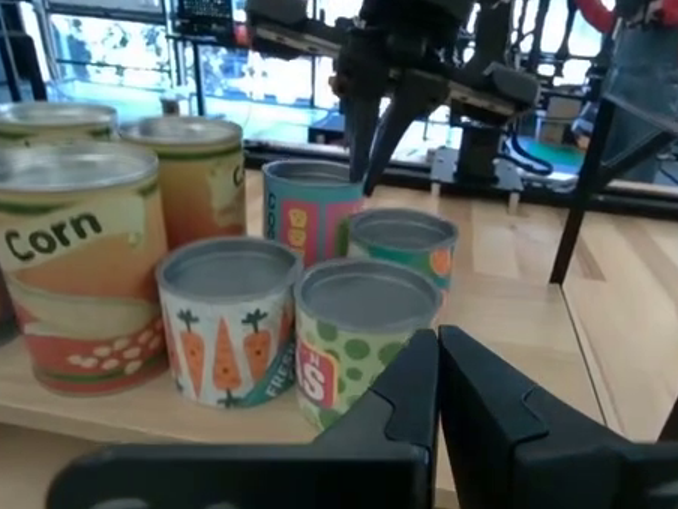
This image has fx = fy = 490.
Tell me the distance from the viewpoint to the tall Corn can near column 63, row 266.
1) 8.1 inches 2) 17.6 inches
1
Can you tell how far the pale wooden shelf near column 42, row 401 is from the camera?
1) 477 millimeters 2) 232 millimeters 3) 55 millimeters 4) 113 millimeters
2
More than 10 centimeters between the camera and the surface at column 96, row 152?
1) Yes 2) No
1
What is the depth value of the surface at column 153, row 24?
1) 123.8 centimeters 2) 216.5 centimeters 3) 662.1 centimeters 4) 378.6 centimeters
4
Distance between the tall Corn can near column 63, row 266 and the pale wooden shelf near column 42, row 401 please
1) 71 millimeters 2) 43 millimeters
1
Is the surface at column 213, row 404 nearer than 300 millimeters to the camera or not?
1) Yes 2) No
1
